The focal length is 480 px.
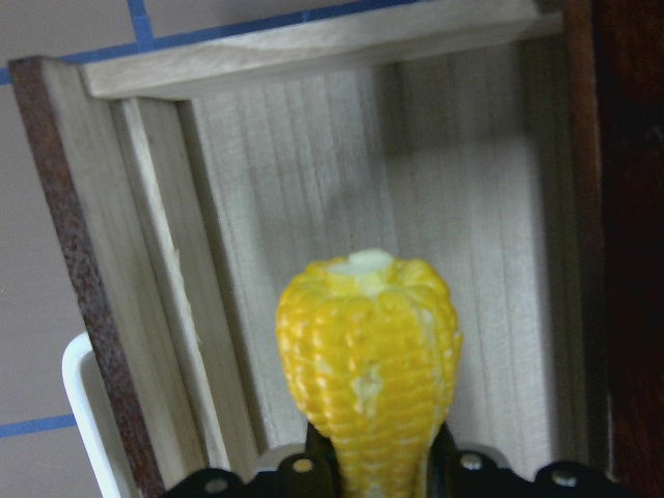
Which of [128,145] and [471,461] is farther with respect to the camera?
[128,145]

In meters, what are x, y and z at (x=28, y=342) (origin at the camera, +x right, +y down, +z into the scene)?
(-0.218, 0.065, 0.341)

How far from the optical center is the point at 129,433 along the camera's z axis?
145 millimetres

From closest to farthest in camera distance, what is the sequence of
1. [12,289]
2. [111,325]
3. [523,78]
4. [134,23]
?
[111,325]
[523,78]
[134,23]
[12,289]

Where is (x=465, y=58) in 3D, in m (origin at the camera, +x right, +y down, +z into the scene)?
(0.050, -0.074, 0.184)

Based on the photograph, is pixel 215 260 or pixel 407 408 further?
pixel 215 260

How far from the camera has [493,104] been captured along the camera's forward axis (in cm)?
18.8

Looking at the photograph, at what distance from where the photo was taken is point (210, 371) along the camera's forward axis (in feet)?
0.61

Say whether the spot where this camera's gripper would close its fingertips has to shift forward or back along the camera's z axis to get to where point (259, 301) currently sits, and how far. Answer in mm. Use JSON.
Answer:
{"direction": "forward", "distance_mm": 52}

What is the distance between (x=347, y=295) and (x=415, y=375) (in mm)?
27

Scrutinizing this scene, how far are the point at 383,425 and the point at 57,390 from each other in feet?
1.05

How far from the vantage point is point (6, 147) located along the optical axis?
310mm

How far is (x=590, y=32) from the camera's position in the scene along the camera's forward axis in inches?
4.14

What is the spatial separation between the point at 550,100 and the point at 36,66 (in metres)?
0.17

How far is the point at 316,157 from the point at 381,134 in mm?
28

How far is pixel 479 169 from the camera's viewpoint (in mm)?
195

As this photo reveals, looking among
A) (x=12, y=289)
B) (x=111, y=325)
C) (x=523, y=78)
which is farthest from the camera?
(x=12, y=289)

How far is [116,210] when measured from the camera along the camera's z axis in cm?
14.4

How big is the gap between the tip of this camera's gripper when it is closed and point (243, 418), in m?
0.08

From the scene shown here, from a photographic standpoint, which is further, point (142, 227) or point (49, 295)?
point (49, 295)

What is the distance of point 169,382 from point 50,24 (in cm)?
25.3

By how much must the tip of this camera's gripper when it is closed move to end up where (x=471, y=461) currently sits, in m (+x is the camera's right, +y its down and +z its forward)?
(0.019, -0.009, -0.048)

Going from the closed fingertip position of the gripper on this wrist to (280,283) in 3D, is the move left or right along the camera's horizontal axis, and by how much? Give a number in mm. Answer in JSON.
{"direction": "left", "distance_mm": 36}

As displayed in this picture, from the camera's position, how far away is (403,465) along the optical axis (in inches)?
4.50

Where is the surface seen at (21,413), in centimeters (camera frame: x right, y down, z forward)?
(-23.2, 12.0, 35.4)

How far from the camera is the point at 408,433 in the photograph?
0.395ft

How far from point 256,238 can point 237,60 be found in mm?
84
